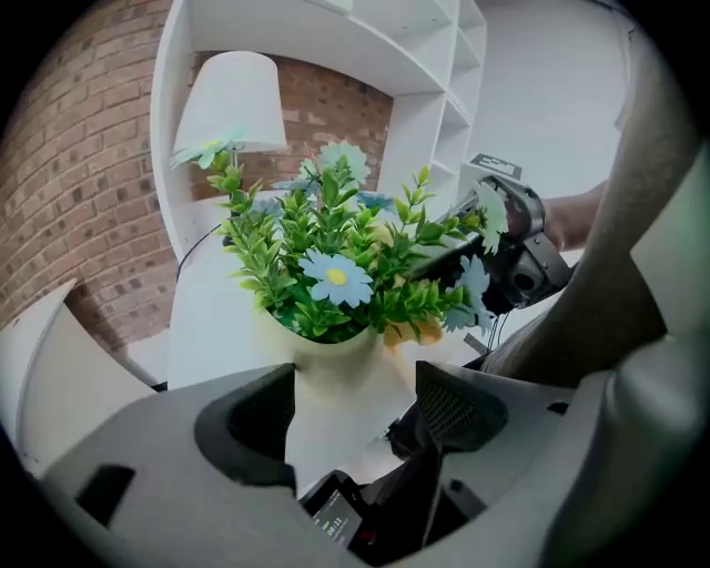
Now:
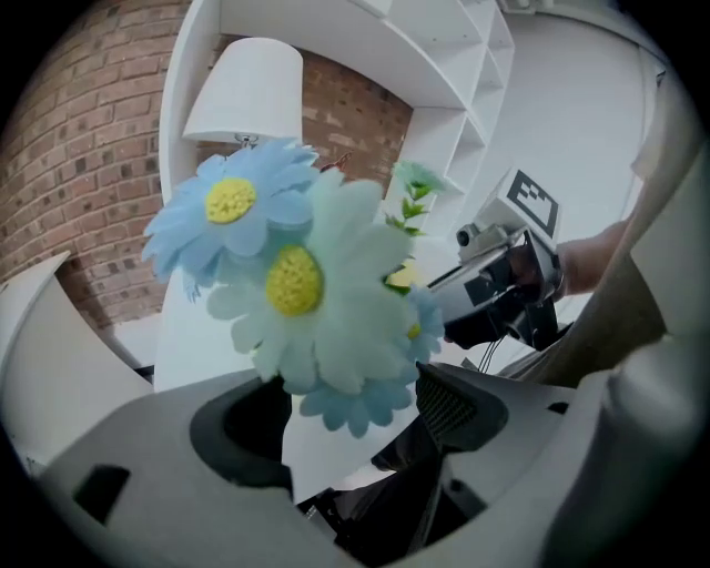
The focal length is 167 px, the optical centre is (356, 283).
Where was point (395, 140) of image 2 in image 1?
[379, 131]
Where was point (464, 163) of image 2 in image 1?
[450, 145]
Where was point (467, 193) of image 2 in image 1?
[457, 174]
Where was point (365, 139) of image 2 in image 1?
[349, 133]
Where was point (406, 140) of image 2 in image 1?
[390, 129]
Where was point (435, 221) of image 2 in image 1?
[432, 204]
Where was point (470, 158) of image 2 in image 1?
[456, 139]
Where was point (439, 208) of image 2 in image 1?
[432, 192]
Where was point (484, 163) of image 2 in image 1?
[471, 143]
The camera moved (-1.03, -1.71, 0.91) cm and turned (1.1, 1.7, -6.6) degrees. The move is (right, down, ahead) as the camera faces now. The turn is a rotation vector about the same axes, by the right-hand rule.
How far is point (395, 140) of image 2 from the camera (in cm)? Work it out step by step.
Same point in image 1: (379, 131)
Lens distortion: too large to triangulate
Estimated depth ≈ 62.6 cm
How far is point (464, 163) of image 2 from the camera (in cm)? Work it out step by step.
Same point in image 1: (450, 145)
Lens distortion: too large to triangulate
Estimated depth ≈ 60.9 cm
